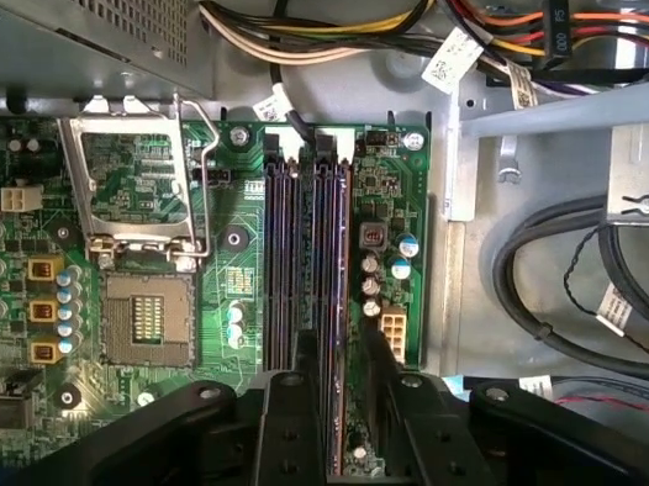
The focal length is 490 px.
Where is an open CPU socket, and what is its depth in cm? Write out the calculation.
Pixel: (142, 318)
Edges: (105, 319), (194, 319)
Apparent size = 194 - 105 = 89 px
Actual size ≈ 3.9 cm
Distance = focal length * actual size / apparent size = 490 * 3.9 / 89 = 21.5 cm
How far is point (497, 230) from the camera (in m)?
0.22
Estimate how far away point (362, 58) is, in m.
0.21
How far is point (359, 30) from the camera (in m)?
0.20
